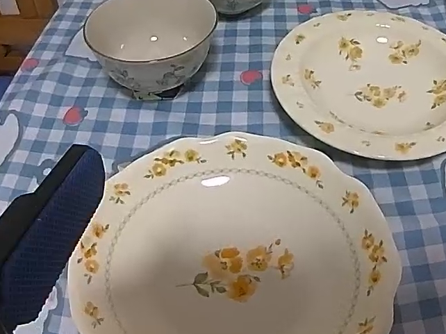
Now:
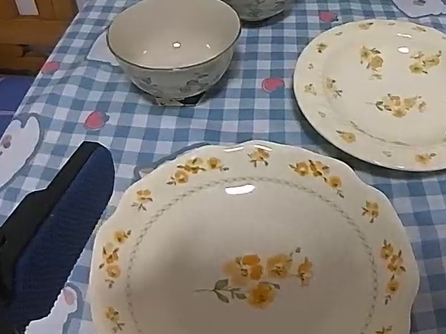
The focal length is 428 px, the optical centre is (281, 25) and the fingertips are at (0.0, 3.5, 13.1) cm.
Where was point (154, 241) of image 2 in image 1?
[133, 235]
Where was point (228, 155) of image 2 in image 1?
[206, 147]
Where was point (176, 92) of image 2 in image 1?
[153, 85]
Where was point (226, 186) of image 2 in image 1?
[203, 178]
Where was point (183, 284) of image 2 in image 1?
[164, 279]
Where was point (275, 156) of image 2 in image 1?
[253, 147]
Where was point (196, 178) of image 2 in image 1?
[174, 170]
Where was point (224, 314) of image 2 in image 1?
[203, 308]
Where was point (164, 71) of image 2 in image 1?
[141, 63]
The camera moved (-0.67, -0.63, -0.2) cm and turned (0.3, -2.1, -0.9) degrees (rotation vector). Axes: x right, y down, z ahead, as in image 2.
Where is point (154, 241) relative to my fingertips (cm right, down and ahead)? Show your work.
In image 1: (133, 235)
Lens distortion: too large to triangulate
Depth by eye ≈ 27.1 cm
Right of the camera ≈ -9.1 cm
Down from the camera ≈ 15.6 cm
From the fingertips = (right, down, depth) - fingertips = (-9.1, 15.6, 27.1) - (0.0, 3.5, 13.1) = (-9.1, 12.1, 14.0) cm
If I closed now, would that point be between the fingertips? no
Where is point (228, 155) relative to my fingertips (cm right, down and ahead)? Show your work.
In image 1: (206, 147)
Lens distortion: small
With the camera's turn undone = (206, 147) rotated by (-0.3, 2.1, 0.9) degrees = (220, 148)
Disparity in x = 220 - 228 = -8 px, too small to triangulate
Depth by eye ≈ 32.1 cm
Right of the camera ≈ -4.1 cm
Down from the camera ≈ 10.1 cm
From the fingertips = (right, down, depth) - fingertips = (-4.1, 10.1, 32.1) - (0.0, 3.5, 13.1) = (-4.1, 6.6, 19.0) cm
If I closed now, would that point be between the fingertips? no
